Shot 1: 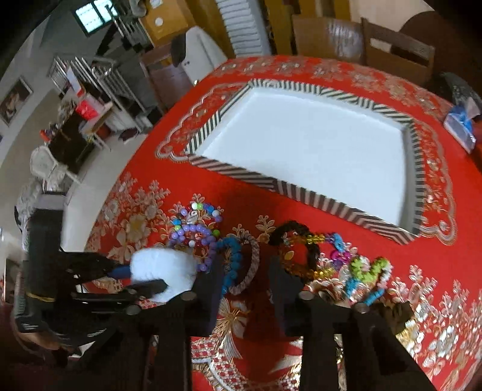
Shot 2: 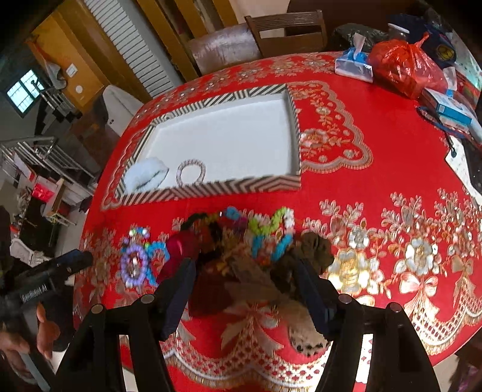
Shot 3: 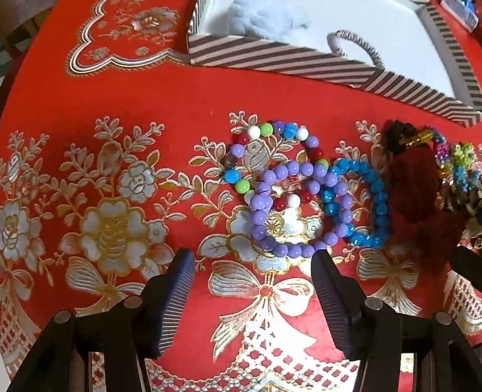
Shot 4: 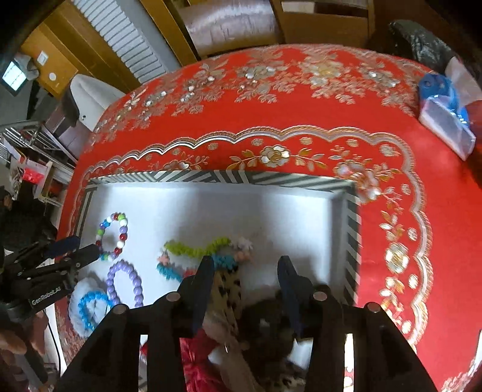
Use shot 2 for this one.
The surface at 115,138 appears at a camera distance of 31 inches.
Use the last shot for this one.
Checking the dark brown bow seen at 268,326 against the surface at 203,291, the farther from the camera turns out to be the dark brown bow seen at 268,326.
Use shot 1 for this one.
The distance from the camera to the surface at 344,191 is 8 inches.
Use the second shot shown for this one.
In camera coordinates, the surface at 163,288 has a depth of 3 inches.
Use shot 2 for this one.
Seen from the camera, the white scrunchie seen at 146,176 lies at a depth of 11 inches.
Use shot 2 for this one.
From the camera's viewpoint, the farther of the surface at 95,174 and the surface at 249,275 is the surface at 95,174.
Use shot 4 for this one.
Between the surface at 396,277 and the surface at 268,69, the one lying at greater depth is the surface at 268,69.
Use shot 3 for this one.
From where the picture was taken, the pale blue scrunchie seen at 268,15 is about 6 inches away.
